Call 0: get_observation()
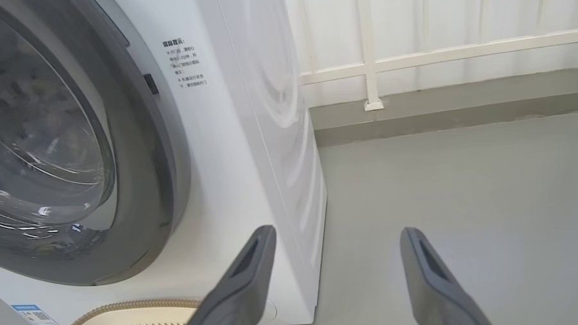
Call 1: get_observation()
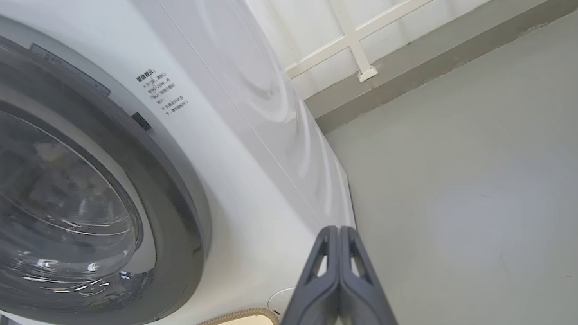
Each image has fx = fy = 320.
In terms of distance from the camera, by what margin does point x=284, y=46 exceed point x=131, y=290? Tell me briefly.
Roughly 0.618 m farther from the camera.
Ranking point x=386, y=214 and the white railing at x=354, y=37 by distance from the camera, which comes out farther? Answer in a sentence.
The white railing at x=354, y=37, it's more distant.
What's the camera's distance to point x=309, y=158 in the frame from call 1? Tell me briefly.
Approximately 0.562 m.
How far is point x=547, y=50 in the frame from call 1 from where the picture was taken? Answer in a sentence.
Point x=547, y=50 in the frame from call 1 sits about 0.771 m away.
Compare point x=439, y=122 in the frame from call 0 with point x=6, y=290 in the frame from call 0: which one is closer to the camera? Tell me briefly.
Looks like point x=6, y=290 in the frame from call 0.
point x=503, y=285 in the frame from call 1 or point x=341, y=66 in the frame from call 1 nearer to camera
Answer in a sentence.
Point x=503, y=285 in the frame from call 1 is nearer the lens.
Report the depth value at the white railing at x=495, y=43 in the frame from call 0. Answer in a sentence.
The white railing at x=495, y=43 in the frame from call 0 sits about 0.950 m away.
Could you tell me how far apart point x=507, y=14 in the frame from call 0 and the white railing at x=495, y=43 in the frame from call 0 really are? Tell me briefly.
Approximately 0.092 m.
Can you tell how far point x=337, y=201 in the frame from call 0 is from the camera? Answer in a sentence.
I'd say 0.820 m.
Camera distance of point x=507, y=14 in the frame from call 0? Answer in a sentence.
It's 0.929 m away.
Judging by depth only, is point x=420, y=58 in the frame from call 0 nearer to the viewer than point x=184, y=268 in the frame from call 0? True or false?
false
